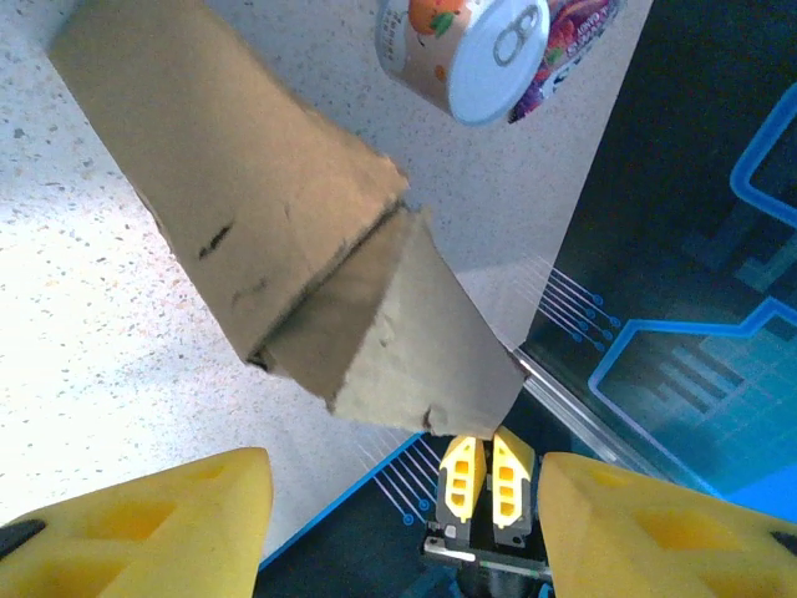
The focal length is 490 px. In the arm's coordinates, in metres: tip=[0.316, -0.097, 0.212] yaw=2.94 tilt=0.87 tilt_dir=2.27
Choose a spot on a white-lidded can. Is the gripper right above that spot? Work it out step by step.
White-lidded can: pixel (468, 55)
Spot straight below the gripper: (275, 330)
Offset right in the picture ≈ 0.169 m
Offset up in the picture ≈ -0.035 m (measured parallel to the ground, though from here the point appears above the landing spot)
Picture right, in the arm's axes = (cos(yaw), sin(yaw)) = (cos(2.94), sin(2.94)) = (-0.980, 0.200)
Picture up, in the arm's axes = (-sin(yaw), cos(yaw)) = (-0.200, -0.980)
Move = offset right × picture right + offset up × picture up = 0.169 × (-0.980, 0.200) + (-0.035) × (-0.200, -0.980) = (-0.159, 0.068) m
New position = tip + move = (0.316, -0.097) + (-0.159, 0.068) = (0.157, -0.029) m
Length of the move = √((-0.159)² + 0.068²) = 0.173 m
Lined up (within 0.02 m)? 0.173 ≥ 0.02, so no
